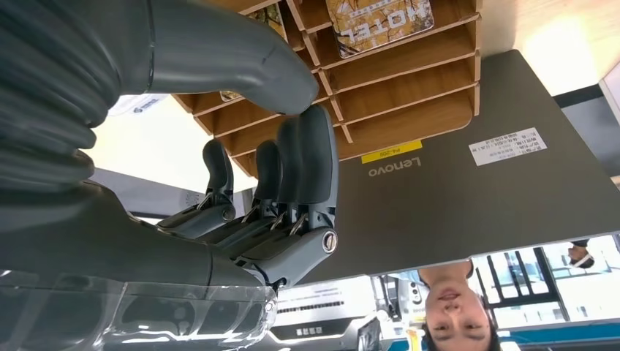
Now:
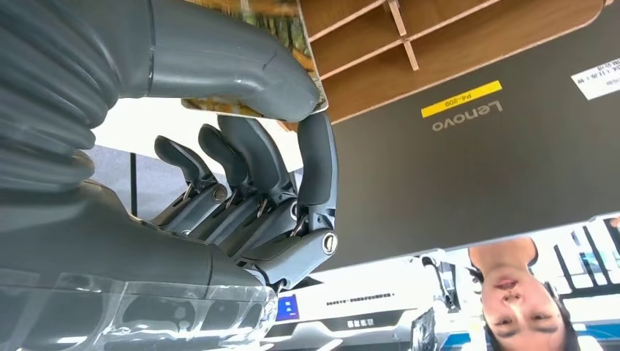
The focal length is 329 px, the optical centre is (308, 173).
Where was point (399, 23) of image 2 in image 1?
[338, 113]
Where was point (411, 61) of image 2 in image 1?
[347, 137]
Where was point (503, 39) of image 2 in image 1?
[412, 128]
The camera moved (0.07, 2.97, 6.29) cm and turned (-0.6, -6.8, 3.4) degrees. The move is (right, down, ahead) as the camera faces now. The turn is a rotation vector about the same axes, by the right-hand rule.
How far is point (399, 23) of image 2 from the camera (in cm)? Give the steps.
Same point in image 1: (338, 113)
Lens distortion: small
With the camera's turn undone = (338, 113) rotated by (0.6, 6.8, -3.4) degrees = (374, 105)
Disparity in y = 105 - 23 = 82 px
Pixels from centre = 105 - 173 = -68 px
Depth = (focal length * move down - pixels from centre * move ahead) / disparity = (329 * 2.97 - (-68) * 6.29) / 82 = (977.13 - (-427.72)) / 82 = 1404.85 / 82 = 17.1 cm
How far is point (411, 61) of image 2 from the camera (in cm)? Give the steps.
Same point in image 1: (347, 137)
Lens distortion: small
With the camera's turn undone = (347, 137) rotated by (0.6, 6.8, -3.4) degrees = (385, 129)
Disparity in y = 129 - 61 = 68 px
Pixels from centre = 129 - 173 = -44 px
Depth = (focal length * move down - pixels from centre * move ahead) / disparity = (329 * 2.97 - (-44) * 6.29) / 68 = (977.13 - (-276.76)) / 68 = 1253.89 / 68 = 18.4 cm
